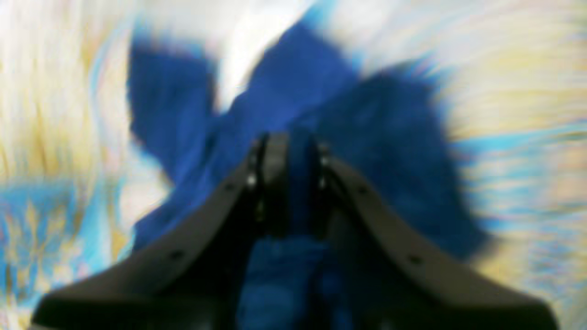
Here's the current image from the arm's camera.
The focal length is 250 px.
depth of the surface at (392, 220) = 3 inches
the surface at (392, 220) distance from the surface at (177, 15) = 7 inches
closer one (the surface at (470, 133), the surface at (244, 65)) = the surface at (244, 65)
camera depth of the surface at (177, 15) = 6 inches
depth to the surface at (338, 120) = 7 inches
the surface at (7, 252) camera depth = 6 inches
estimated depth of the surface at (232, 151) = 6 inches
